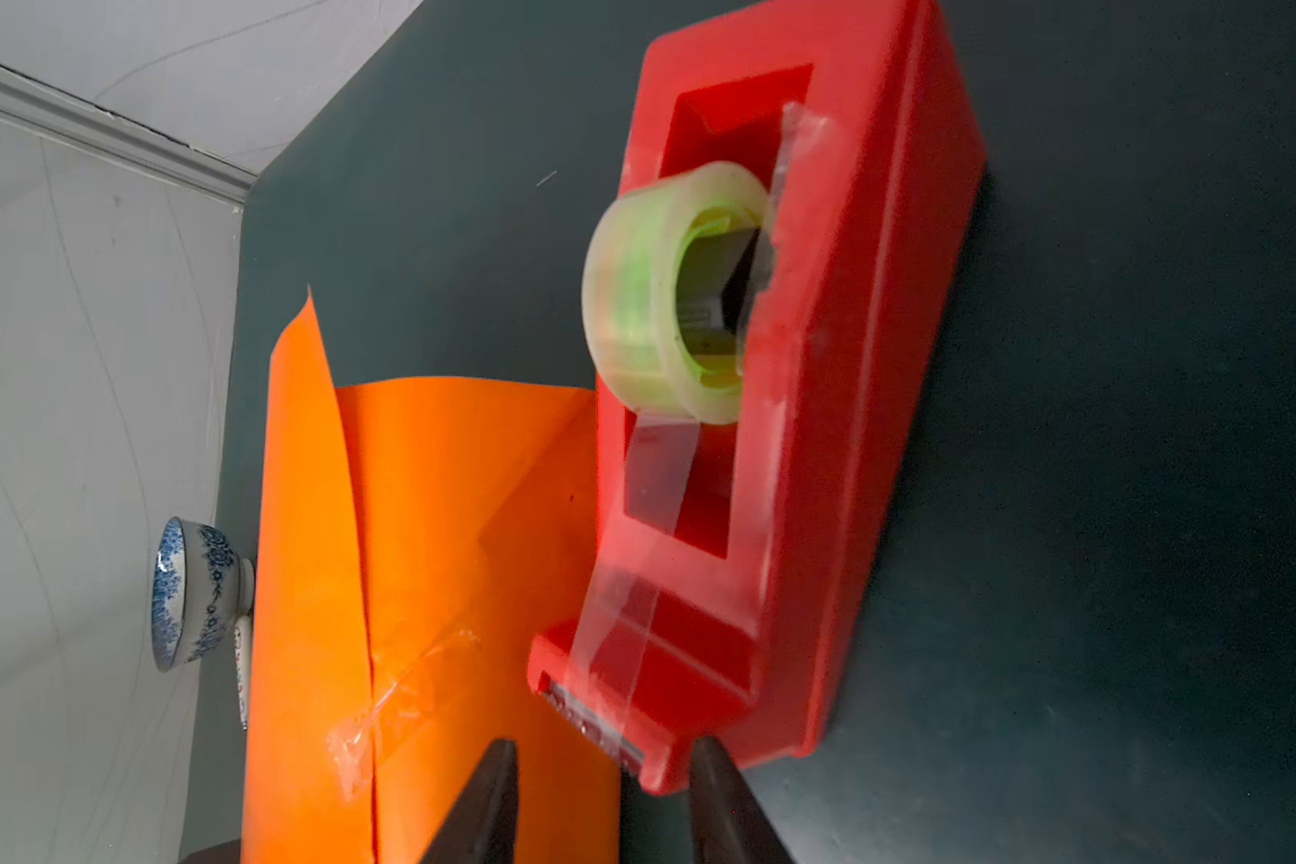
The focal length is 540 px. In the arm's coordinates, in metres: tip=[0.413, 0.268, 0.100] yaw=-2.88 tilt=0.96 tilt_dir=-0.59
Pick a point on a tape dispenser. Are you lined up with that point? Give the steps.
Tape dispenser: pixel (845, 373)
Spot straight below the gripper: (592, 766)
Gap right in the image ≈ 0.039 m
Gap up in the image ≈ 0.066 m
Image right, in the arm's axes = (cos(yaw), sin(yaw)) = (cos(-2.88), sin(-2.88)) = (-0.966, -0.259)
Image up, in the arm's axes = (-sin(yaw), cos(yaw)) = (0.259, -0.966)
Move = gap right · image right + gap up · image up = 0.039 · (-0.966, -0.259) + 0.066 · (0.259, -0.966) = (-0.021, -0.074) m
Target = tip + move = (0.413, 0.268) + (-0.021, -0.074) = (0.392, 0.194) m
Length of the move = √((-0.021)² + (-0.074)²) = 0.077 m
Lined up (within 0.02 m)? 0.077 ≥ 0.02, so no
